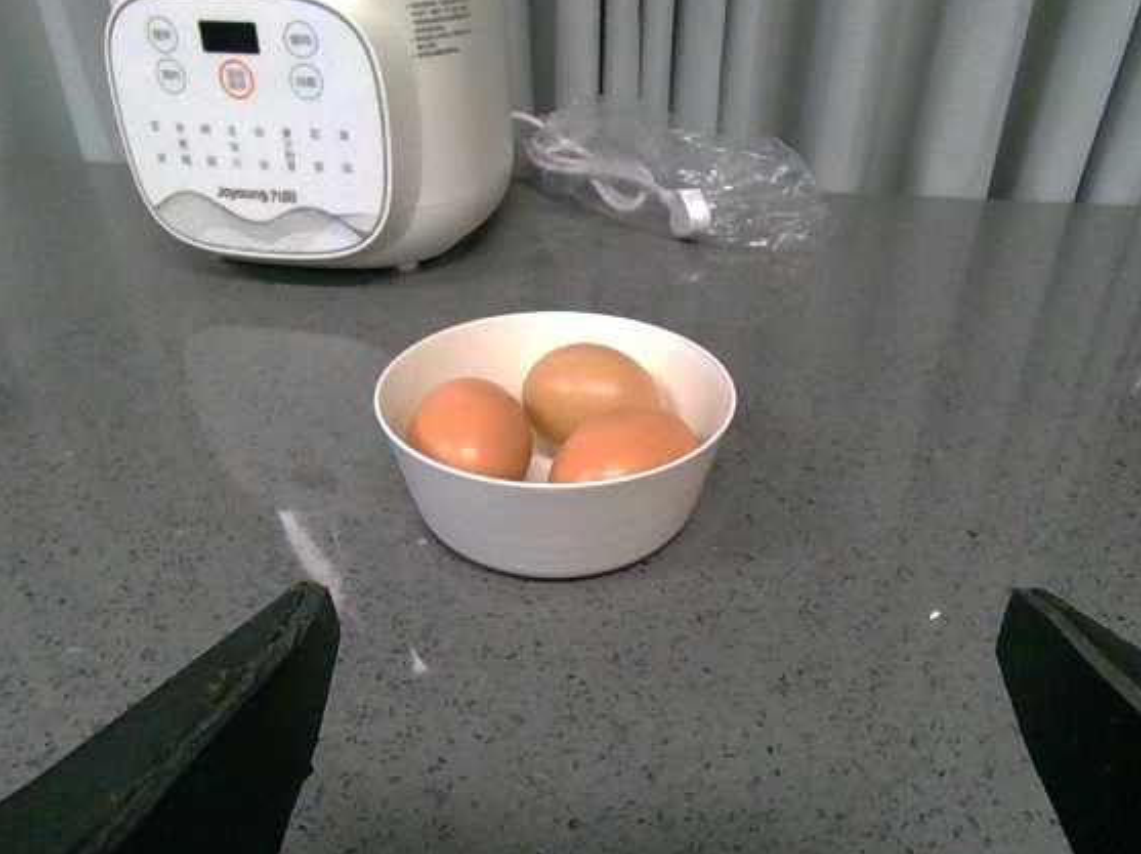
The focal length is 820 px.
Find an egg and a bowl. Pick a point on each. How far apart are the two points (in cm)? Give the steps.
Egg: at (470, 424), depth ≈ 26.3 cm
Bowl: at (529, 527), depth ≈ 23.6 cm
Gap in the image plane ≈ 3.6 cm
Depth gap = 26.3 - 23.6 = 2.7 cm
Straight-line distance = √(gap in the image plane² + depth gap²) = √(3.6² + 2.7²) = 4.5 cm
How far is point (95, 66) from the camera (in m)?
0.69
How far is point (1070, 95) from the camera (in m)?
0.63
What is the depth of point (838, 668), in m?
0.23
